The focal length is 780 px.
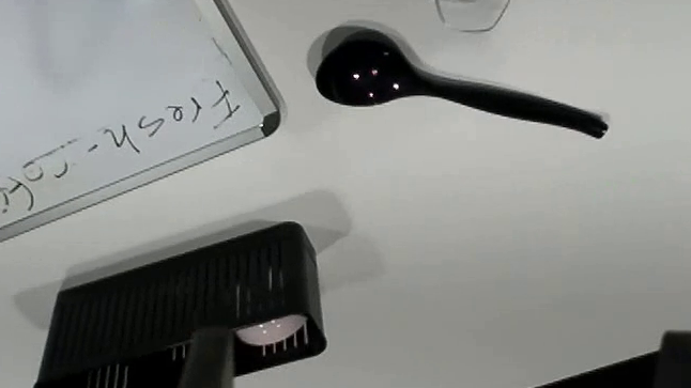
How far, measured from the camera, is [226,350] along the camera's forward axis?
0.462 feet

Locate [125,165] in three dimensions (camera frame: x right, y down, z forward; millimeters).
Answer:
(-179, -23, 631)

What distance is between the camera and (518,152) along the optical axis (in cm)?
67.2

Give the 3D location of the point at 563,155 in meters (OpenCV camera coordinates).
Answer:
(0.181, -0.031, 0.679)

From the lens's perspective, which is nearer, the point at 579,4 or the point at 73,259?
the point at 579,4

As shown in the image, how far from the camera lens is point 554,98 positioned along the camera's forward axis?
2.091 ft

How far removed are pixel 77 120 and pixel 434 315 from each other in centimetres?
41.1

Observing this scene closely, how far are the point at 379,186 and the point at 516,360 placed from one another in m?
0.32

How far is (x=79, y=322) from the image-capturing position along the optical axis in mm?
684

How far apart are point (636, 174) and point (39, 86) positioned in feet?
1.63

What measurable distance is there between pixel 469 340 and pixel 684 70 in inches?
14.00

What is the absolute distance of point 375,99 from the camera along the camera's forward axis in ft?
1.95

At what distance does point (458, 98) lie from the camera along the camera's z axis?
62.1 cm

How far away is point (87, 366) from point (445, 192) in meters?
0.34

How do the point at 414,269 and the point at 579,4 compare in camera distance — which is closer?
the point at 579,4

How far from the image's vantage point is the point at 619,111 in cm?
65.2

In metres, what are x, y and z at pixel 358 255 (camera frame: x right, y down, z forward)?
(0.012, 0.059, 0.738)

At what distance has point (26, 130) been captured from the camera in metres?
0.60

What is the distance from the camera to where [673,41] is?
0.61 meters

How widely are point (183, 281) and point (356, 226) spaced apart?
163 mm

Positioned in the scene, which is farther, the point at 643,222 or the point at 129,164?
the point at 643,222
